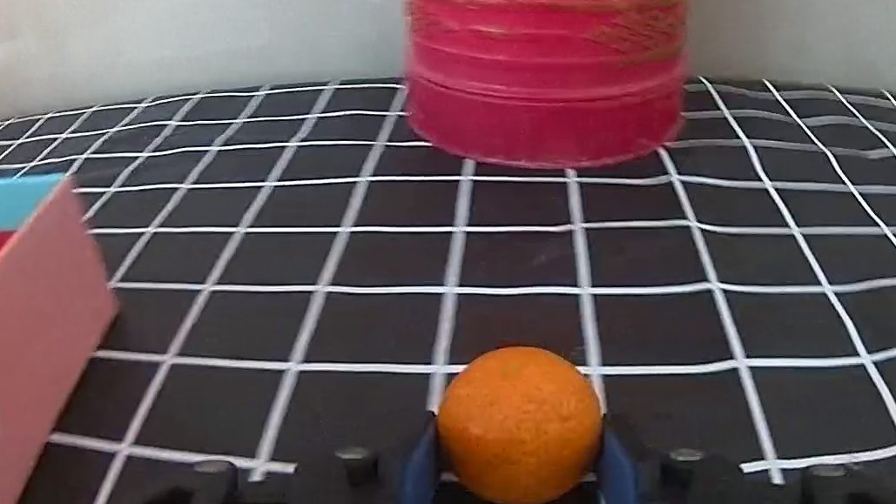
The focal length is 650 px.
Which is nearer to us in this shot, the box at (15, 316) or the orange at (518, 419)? I'd say the orange.
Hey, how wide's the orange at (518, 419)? Somewhere near 3.1 cm.
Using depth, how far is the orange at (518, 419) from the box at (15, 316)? Approximately 14.6 cm.
